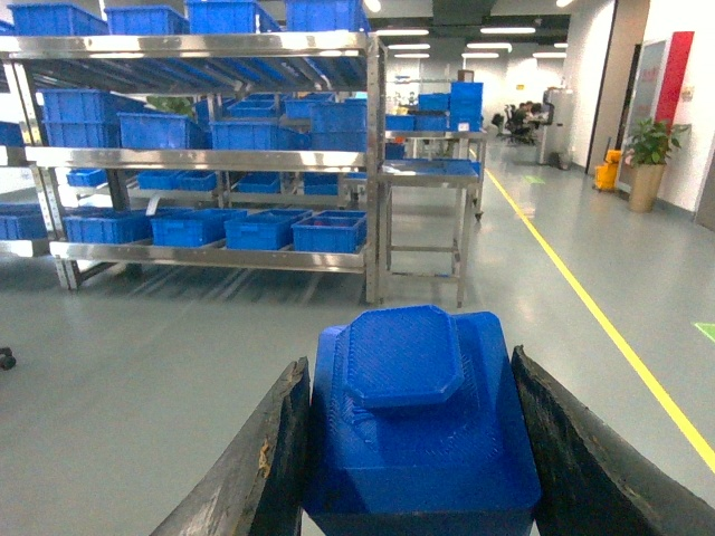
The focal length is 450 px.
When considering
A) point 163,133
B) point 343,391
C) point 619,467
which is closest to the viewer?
point 619,467

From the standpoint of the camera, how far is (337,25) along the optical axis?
2030 mm

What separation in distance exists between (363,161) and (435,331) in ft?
7.12

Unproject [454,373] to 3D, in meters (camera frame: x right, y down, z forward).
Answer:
(0.015, 0.017, 0.079)

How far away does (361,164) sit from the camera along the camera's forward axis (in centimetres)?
217.5

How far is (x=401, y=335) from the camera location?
89 millimetres

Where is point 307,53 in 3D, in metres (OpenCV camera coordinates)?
(-0.278, -1.045, 2.082)

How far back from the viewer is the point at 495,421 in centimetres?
8.3

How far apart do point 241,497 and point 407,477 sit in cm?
2.8

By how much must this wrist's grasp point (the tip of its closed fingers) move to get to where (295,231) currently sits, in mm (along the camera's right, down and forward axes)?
(-385, -266, 2246)

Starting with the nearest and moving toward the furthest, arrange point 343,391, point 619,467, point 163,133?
1. point 619,467
2. point 343,391
3. point 163,133

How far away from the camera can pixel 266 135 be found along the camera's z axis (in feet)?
7.29

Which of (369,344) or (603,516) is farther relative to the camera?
(369,344)

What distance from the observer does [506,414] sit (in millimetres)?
84

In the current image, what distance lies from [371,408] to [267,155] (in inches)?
89.07

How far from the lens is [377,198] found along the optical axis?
2.32 meters

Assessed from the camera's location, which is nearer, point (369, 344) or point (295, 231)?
point (369, 344)

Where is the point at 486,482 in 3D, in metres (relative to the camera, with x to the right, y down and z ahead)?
(0.020, 0.035, 0.077)

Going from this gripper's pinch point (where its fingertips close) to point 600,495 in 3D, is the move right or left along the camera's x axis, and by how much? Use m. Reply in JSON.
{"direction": "right", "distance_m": 0.025}

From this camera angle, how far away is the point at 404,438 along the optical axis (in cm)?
8.0

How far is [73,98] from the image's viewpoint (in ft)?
7.38

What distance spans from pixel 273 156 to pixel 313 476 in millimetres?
2253

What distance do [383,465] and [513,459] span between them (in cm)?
2.3

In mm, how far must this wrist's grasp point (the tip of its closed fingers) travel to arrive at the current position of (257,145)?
2315

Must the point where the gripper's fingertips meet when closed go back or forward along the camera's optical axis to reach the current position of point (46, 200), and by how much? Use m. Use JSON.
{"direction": "forward", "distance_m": 2.397}

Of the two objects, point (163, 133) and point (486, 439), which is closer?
point (486, 439)

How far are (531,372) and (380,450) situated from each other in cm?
3.0
